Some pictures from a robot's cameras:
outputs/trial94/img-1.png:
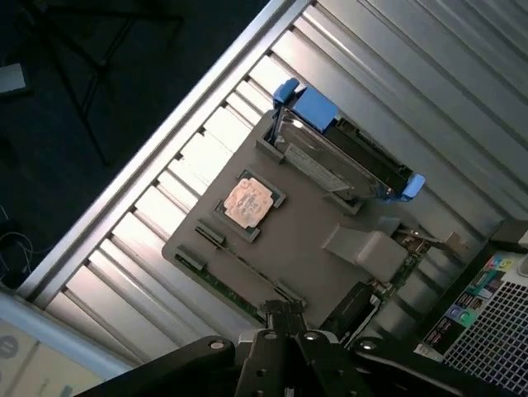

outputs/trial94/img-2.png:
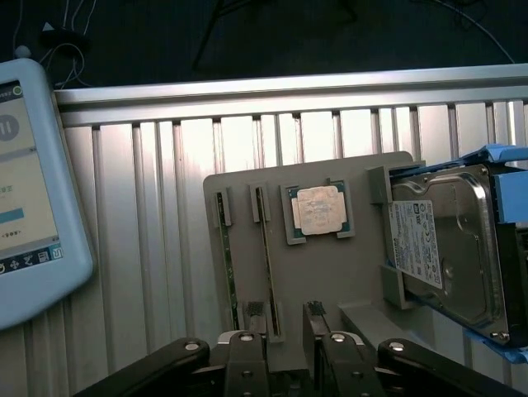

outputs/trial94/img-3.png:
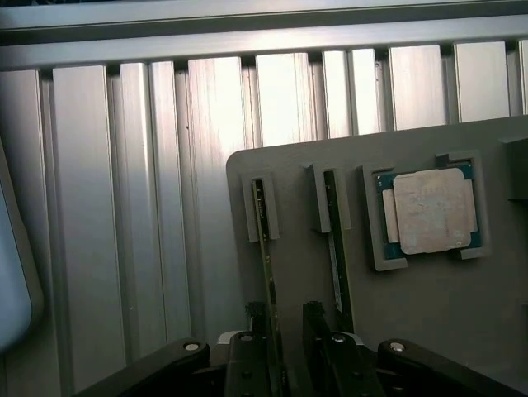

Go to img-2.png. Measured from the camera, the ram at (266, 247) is 0.296 metres away.
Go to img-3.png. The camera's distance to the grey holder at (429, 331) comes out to 0.185 metres.
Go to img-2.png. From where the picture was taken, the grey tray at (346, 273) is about 0.316 metres away.
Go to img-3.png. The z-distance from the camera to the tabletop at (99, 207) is 0.190 metres.
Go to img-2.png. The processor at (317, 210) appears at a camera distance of 0.302 metres.
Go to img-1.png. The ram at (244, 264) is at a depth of 0.346 metres.
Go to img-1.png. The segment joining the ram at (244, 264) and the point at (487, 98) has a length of 0.342 metres.
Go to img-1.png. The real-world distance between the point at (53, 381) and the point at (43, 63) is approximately 1.274 metres.
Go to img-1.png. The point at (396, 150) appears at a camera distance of 0.377 metres.
